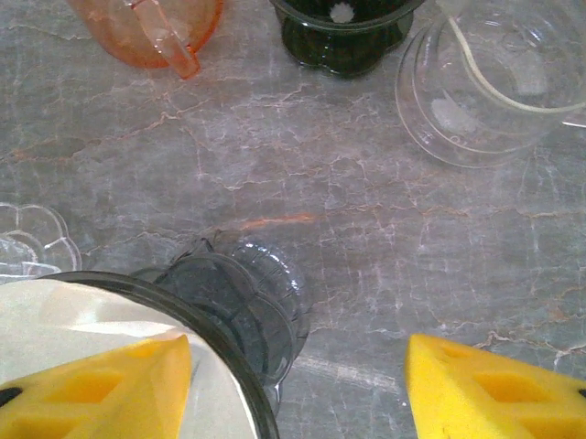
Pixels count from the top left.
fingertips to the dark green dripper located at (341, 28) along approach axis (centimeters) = 14.0
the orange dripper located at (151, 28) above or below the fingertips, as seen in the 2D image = above
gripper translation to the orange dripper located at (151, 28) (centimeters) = left by 8.0, up by 8.0 and forward by 15.2
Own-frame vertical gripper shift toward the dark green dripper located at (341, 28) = up
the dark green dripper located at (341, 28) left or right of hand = right
